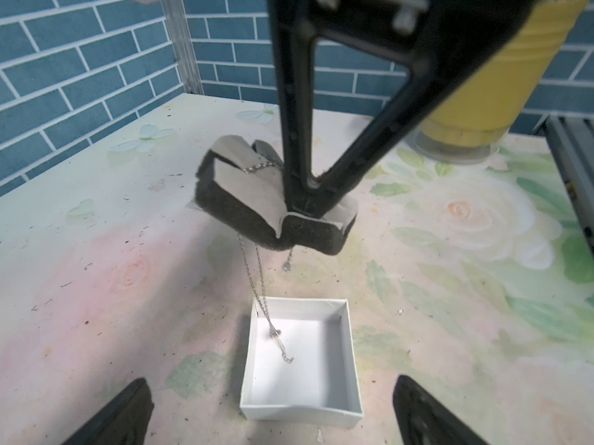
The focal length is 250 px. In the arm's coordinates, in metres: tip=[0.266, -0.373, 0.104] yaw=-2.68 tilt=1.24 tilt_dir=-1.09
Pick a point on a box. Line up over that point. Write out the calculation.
Box: pixel (307, 390)
Where the gripper would land: (279, 428)
Offset right in the picture ≈ 0.020 m
Offset up in the picture ≈ 0.020 m
Picture right, in the arm's axes = (cos(yaw), sin(yaw)) = (cos(-2.68), sin(-2.68)) = (-0.895, -0.445)
Picture up, in the arm's axes = (-sin(yaw), cos(yaw)) = (0.445, -0.895)
Move = offset right · picture right + offset up · picture up = 0.020 · (-0.895, -0.445) + 0.020 · (0.445, -0.895) = (-0.009, -0.027) m
New position = tip + move = (0.266, -0.373) + (-0.009, -0.027) = (0.257, -0.400) m
Distance to move = √((-0.009)² + (-0.027)²) = 0.028 m
Lined up already (within 0.02 m)? 0.028 ≥ 0.02, so no
